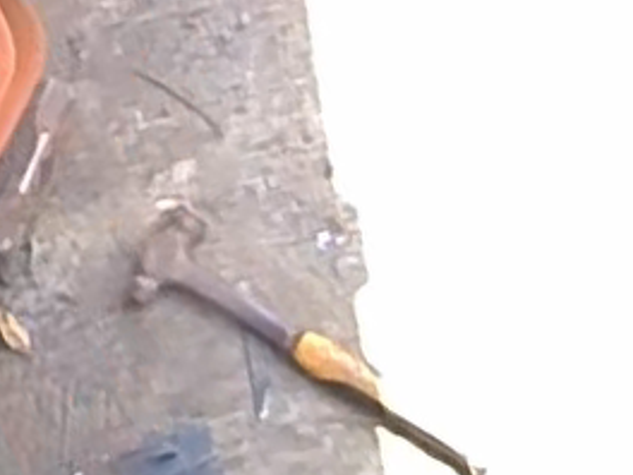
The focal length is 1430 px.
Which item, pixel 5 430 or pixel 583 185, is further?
pixel 583 185

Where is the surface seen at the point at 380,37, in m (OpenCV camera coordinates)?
(0.061, -0.194, 1.393)

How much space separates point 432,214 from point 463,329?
4.71 inches

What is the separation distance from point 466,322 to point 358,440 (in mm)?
148

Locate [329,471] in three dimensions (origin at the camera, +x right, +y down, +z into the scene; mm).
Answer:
(11, 192, 1174)

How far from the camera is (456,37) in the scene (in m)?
1.382

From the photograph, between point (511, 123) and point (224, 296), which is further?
point (511, 123)

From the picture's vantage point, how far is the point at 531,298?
4.113ft

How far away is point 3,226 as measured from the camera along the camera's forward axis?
1.165 meters

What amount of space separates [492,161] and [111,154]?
1.157 ft

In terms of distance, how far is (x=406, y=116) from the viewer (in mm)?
1364

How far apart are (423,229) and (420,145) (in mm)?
92

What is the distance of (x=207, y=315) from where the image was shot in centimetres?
120.9

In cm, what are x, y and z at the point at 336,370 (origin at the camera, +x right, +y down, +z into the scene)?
(1.7, 10.9, 117.6)

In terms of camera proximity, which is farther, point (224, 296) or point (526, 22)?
point (526, 22)

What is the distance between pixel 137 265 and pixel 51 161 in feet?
0.371

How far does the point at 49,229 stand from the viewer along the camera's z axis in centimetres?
122.5

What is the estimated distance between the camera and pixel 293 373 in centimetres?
120.4

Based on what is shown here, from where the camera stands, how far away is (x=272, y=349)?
121.1 centimetres

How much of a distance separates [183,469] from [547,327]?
1.104 ft

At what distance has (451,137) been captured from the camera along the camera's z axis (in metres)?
1.349
